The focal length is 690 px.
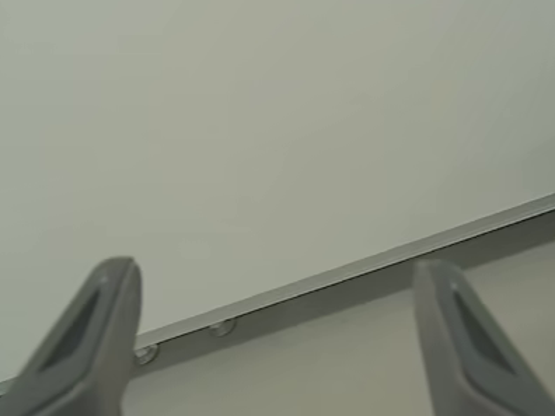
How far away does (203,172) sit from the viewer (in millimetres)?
707

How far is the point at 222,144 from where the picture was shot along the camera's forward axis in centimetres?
69.0

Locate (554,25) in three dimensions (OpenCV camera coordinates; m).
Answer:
(0.253, -0.166, 0.637)

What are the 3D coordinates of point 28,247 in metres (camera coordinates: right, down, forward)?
(-0.276, 0.044, 0.750)

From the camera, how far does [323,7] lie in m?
0.620

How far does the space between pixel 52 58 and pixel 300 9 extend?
23.4cm

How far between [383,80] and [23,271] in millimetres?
448

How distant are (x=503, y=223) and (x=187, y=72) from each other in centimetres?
37.7

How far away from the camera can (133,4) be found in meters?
0.612

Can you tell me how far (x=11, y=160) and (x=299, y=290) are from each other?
0.346m

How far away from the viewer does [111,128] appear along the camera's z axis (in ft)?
2.220

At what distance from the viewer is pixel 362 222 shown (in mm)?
748

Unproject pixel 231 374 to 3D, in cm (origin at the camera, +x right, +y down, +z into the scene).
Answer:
(-5.5, 20.3, 82.7)

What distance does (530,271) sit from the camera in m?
0.769

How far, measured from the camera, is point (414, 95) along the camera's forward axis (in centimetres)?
67.1

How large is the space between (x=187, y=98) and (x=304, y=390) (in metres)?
0.345

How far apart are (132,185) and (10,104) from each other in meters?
0.143

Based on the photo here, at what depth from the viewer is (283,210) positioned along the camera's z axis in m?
0.736
